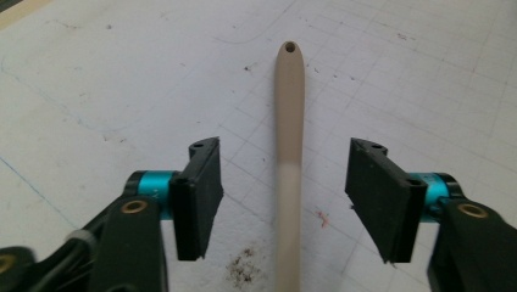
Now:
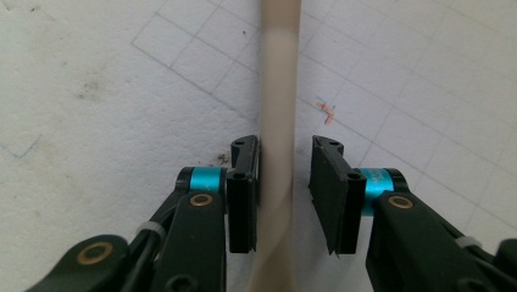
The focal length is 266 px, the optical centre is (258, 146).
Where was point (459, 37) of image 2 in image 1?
[412, 164]
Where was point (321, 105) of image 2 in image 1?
[318, 213]
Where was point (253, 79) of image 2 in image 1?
[269, 193]
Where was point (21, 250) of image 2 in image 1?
out of view
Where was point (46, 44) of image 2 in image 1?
[127, 164]
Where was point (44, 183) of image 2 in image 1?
hidden
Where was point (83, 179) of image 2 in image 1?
hidden
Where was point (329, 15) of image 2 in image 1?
[322, 148]
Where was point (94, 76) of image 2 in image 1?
hidden
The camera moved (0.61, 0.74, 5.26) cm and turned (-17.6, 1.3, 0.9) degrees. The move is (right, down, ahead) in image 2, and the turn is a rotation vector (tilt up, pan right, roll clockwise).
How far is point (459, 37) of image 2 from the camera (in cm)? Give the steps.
Same point in image 1: (412, 164)
Lens distortion: small
Corrected for the turn = (412, 164) rotated by (17.6, -1.3, -0.9) degrees = (408, 79)
Parallax in x = 408 - 459 = -51 px
Pixels from centre = 408 - 258 = 150 px
Depth = (focal length × move right - pixels from centre × move ahead) / parallax = (266 × 0.61 - 150 × 5.26) / (-51) = (162.26 - 789) / (-51) = -626.74 / (-51) = 12.3 cm
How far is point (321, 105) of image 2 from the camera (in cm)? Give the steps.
Same point in image 1: (318, 213)
Lens distortion: small
Corrected for the turn = (318, 213) rotated by (17.6, -1.3, -0.9) degrees = (310, 129)
Parallax in y = 129 - 105 = 24 px
Pixels from centre = 129 - 146 = -17 px
Depth = (focal length × move down - pixels from centre × move ahead) / parallax = (266 × 0.74 - (-17) × 5.26) / 24 = (196.84 - (-89.42)) / 24 = 286.26 / 24 = 11.9 cm
